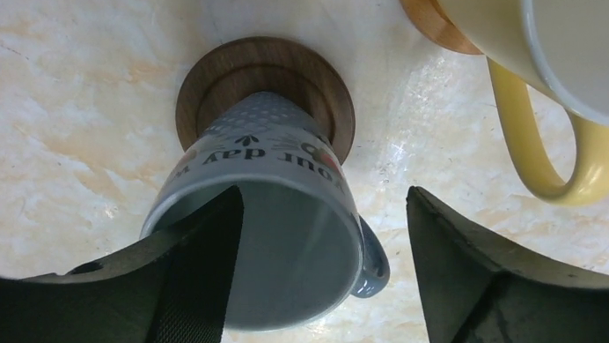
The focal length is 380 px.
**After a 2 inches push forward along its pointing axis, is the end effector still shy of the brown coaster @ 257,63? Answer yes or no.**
yes

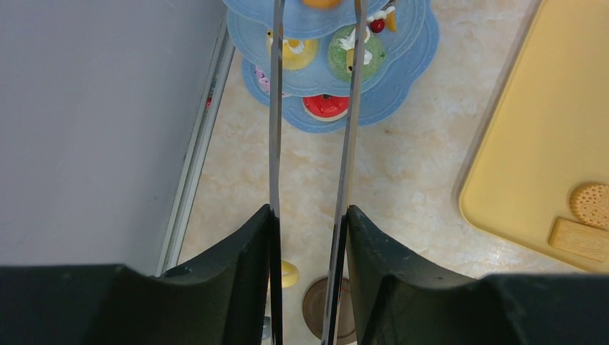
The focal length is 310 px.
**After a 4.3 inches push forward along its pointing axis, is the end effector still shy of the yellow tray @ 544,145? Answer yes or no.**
yes

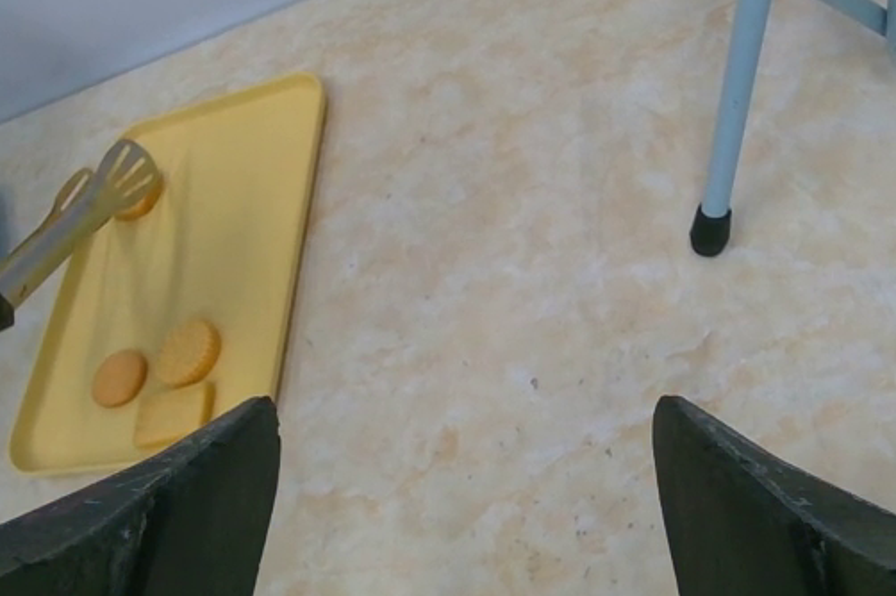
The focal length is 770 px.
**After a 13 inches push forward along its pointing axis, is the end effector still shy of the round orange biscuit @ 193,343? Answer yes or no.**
no

